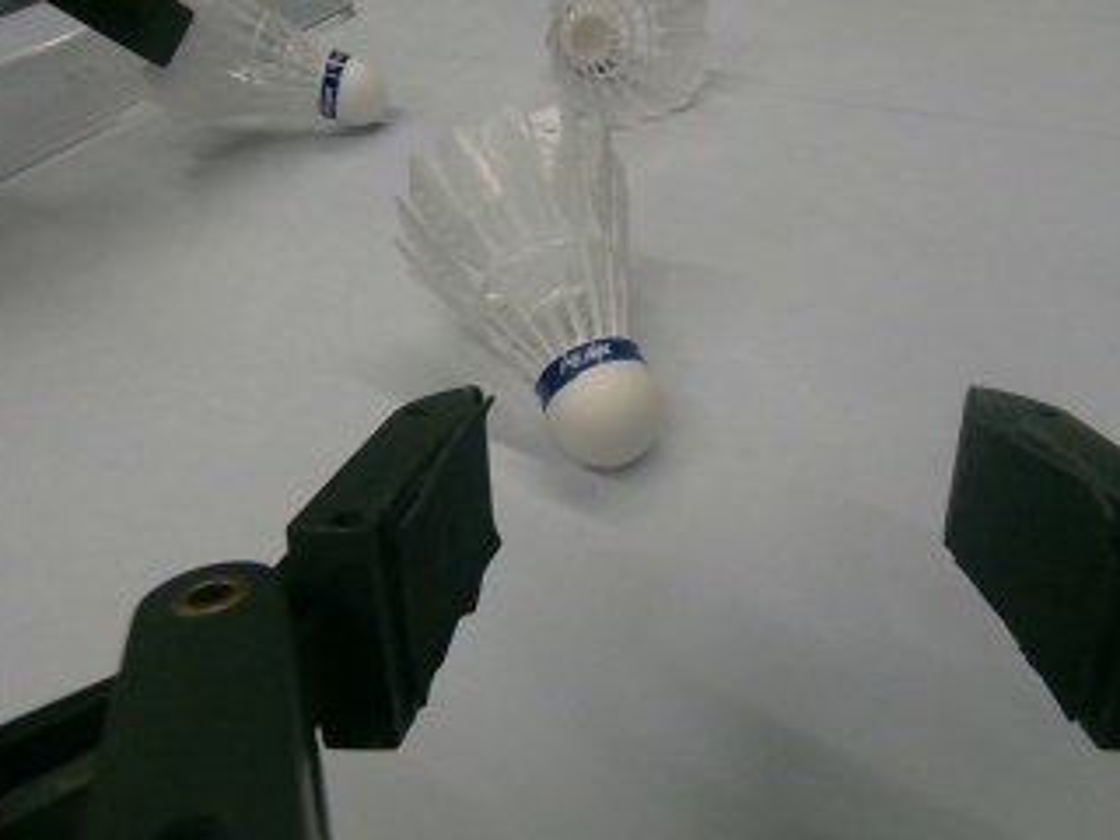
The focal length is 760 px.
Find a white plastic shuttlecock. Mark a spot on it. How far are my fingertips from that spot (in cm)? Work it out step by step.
Where the fingertips would meet: at (720, 464), depth ≈ 11.2 cm
White plastic shuttlecock: at (516, 243), depth ≈ 17.1 cm
Ahead = object depth - fingertip depth = 17.1 - 11.2 = 5.9 cm
Right of the fingertips ≈ -4.1 cm
Down from the fingertips ≈ -4.6 cm
Distance = √(ahead² + right² + down²) = √(5.9² + (-4.1)² + (-4.6)²) = 8.5 cm
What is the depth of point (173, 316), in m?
0.237
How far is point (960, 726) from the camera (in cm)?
12.8
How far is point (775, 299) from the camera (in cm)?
21.1
